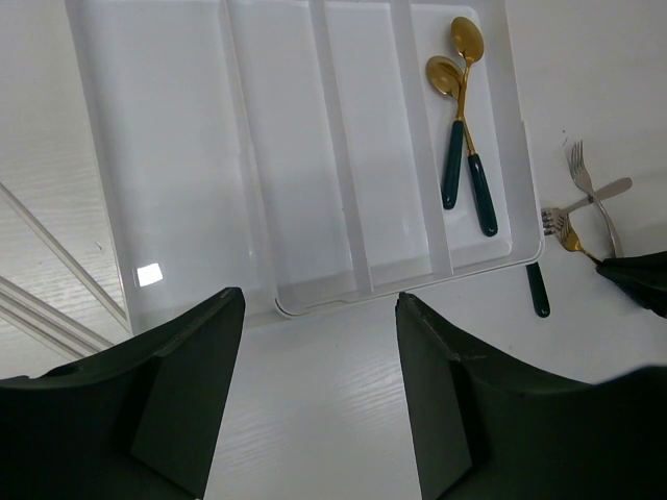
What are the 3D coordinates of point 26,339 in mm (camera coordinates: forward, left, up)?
(291, 221, -61)

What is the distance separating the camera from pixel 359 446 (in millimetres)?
378

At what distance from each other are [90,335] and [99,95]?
180 millimetres

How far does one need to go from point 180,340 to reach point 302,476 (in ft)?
1.048

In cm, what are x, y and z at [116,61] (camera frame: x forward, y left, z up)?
(30.6, 16.4, 14.5)

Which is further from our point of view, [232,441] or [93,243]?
[232,441]

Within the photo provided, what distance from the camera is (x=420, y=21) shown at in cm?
39.1

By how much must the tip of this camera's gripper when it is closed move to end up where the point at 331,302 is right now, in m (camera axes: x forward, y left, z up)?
(0.197, -0.005, -0.025)

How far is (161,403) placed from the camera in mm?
83

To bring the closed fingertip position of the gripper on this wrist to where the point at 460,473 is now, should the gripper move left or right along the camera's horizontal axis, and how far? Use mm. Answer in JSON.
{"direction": "right", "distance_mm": 30}

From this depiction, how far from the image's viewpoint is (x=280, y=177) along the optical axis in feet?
1.136

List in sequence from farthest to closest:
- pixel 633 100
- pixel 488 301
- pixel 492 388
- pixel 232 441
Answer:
pixel 633 100, pixel 488 301, pixel 232 441, pixel 492 388

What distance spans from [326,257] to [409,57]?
0.203 m

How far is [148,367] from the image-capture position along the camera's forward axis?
0.261 ft

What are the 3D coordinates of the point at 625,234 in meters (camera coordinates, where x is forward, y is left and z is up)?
(0.490, -0.354, 0.023)

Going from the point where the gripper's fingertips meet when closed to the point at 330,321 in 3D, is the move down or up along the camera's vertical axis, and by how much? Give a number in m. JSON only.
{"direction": "down", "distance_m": 0.044}

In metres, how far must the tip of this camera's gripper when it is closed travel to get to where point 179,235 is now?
0.210

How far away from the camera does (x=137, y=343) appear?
0.094 m

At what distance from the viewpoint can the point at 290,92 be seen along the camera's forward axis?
34.9 centimetres

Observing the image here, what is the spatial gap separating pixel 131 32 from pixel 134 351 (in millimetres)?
312

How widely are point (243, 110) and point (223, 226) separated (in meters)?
0.094

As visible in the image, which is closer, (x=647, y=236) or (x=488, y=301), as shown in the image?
(x=488, y=301)

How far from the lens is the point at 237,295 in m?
0.145

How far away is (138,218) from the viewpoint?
312 mm

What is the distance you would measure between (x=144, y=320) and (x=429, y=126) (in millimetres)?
307

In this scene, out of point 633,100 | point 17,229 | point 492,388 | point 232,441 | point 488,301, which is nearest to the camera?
point 492,388

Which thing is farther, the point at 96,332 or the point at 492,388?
the point at 96,332
